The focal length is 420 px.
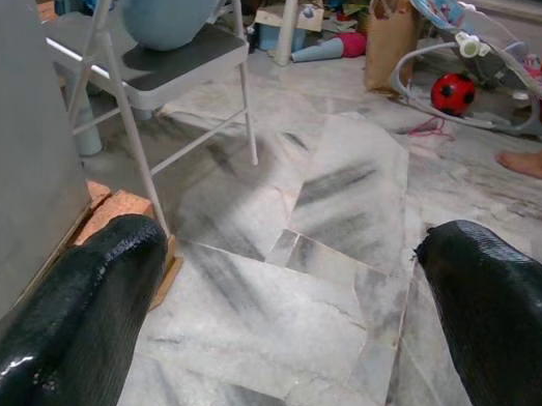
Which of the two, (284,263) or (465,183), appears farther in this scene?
(465,183)

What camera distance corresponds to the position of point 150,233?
95 millimetres

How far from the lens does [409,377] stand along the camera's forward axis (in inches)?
35.60

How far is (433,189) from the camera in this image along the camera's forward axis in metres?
1.369

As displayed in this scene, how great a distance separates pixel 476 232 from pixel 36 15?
0.666 metres

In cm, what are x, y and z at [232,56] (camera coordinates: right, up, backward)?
(-9.6, 36.1, -104.0)

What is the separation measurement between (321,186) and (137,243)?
124.1 centimetres

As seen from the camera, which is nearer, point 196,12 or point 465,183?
point 196,12

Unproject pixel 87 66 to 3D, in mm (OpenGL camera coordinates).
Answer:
(-367, 272, -828)

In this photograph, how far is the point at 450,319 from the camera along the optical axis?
8.9cm

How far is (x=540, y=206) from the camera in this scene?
4.487 ft

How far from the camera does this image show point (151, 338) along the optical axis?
89.4 cm

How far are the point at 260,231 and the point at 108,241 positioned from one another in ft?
3.516

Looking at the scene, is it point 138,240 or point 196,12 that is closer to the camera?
point 138,240

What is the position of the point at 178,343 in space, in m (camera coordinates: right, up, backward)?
(-0.201, -0.305, -0.893)

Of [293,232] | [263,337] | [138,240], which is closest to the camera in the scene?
[138,240]

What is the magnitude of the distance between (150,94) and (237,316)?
0.524 meters

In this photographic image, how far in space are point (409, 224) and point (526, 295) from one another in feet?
4.023

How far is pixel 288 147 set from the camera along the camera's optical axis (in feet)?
4.710

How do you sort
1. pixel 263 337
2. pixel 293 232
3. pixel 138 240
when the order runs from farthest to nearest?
1. pixel 293 232
2. pixel 263 337
3. pixel 138 240

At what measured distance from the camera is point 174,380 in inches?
33.04

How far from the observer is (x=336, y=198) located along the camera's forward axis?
1282 mm

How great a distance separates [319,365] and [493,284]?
2.934ft
